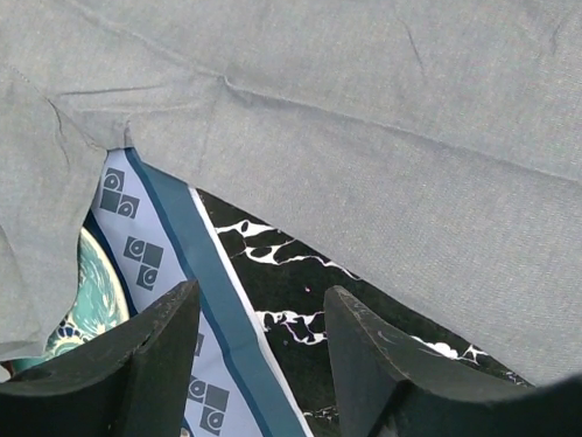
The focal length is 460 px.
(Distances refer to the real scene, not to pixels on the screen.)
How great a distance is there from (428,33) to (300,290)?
6.67 inches

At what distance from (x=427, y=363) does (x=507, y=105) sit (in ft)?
0.709

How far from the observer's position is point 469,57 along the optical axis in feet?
0.873

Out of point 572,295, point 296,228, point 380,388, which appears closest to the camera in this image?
point 380,388

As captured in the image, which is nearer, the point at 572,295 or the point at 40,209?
the point at 572,295

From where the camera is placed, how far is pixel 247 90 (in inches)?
11.71

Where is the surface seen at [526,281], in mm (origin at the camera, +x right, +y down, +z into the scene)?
(124, 33, 244)

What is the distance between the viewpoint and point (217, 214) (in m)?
0.300

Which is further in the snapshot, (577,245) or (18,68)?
(18,68)

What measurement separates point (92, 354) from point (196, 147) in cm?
23.1

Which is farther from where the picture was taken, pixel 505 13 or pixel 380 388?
pixel 505 13

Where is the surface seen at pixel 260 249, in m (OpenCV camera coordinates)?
(-0.020, 0.020, 0.289)

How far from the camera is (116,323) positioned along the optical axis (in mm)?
283

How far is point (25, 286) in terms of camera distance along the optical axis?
1.037 feet

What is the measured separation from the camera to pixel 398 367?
0.269ft

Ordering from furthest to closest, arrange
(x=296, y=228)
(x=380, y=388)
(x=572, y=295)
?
(x=296, y=228) > (x=572, y=295) > (x=380, y=388)

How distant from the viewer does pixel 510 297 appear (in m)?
0.245

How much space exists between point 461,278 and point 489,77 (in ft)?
0.371

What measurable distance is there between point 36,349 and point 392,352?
0.297 m

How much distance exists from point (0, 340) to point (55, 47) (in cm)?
21.0

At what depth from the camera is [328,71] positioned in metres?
0.288

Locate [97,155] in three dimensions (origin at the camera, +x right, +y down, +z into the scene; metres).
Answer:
(-0.139, -0.045, 0.320)

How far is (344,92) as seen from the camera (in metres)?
0.284
